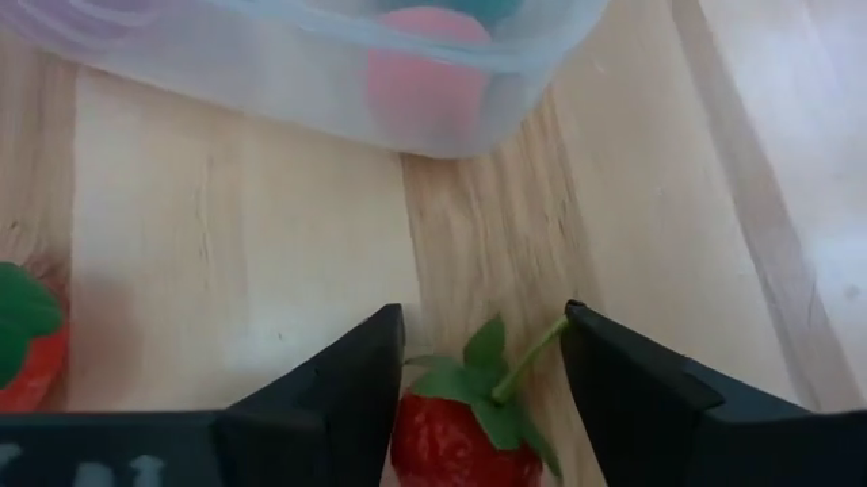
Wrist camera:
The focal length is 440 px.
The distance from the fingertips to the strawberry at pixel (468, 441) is 28 mm.
